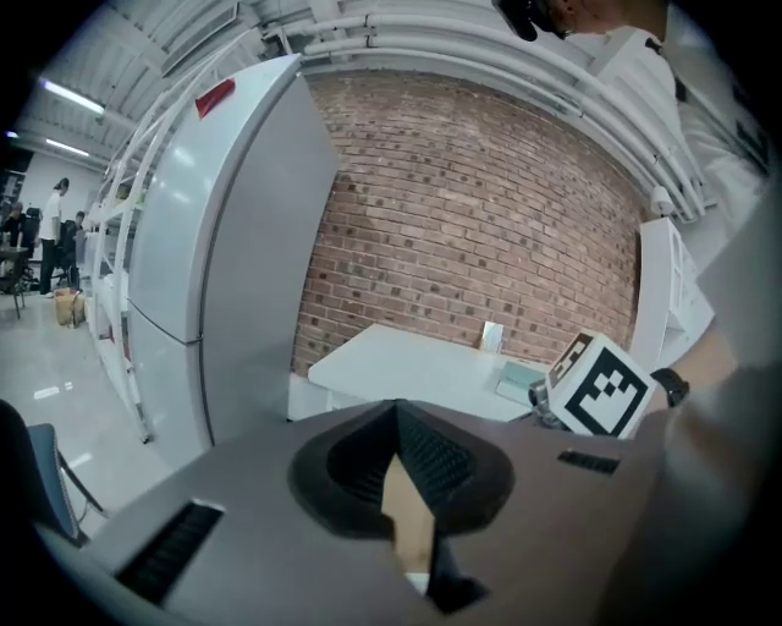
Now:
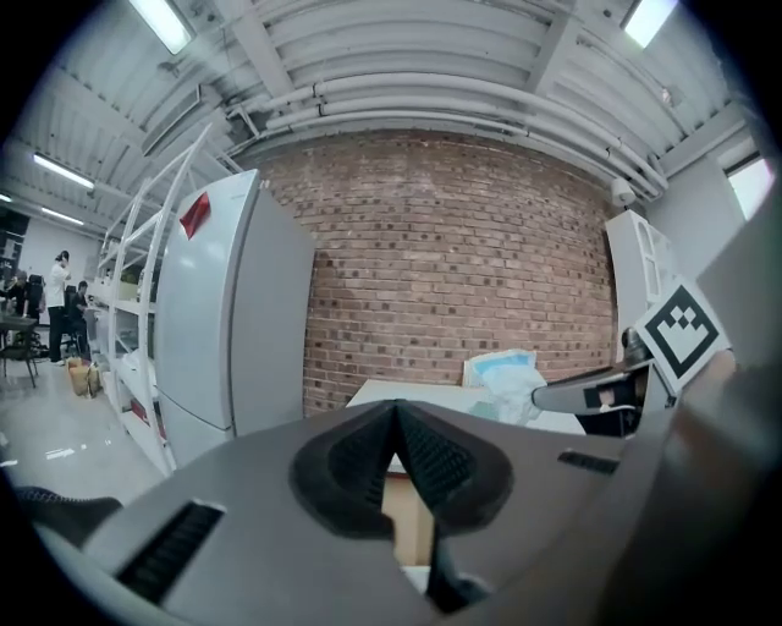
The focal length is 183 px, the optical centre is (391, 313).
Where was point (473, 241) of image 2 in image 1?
[515, 197]
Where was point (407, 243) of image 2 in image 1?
[444, 181]
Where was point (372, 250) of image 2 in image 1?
[403, 180]
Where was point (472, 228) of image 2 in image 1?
[515, 183]
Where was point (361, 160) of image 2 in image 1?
[403, 95]
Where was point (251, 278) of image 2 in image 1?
[262, 161]
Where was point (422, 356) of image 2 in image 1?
[440, 307]
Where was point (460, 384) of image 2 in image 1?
[476, 346]
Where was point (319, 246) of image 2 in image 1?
[342, 168]
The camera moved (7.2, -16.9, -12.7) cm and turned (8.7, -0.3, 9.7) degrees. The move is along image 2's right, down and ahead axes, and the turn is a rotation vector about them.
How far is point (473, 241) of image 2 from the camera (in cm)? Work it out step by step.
In image 1: (515, 197)
Lens distortion: too large to triangulate
Depth by eye ≈ 97.7 cm
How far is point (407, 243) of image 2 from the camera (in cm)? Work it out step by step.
In image 1: (444, 181)
Lens distortion: too large to triangulate
Depth by eye ≈ 100.1 cm
